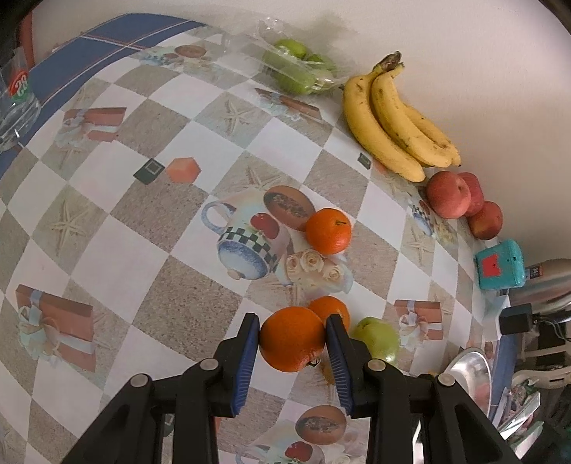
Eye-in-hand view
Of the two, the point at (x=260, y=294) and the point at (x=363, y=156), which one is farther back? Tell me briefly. The point at (x=363, y=156) sits farther back.
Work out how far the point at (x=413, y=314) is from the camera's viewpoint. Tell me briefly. 233 millimetres or so.
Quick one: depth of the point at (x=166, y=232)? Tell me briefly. Roughly 173 millimetres.
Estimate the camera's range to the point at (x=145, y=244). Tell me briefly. About 163 millimetres from the camera.
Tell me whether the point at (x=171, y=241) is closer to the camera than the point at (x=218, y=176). Yes
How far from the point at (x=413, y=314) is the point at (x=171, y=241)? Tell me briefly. Around 259 millimetres.
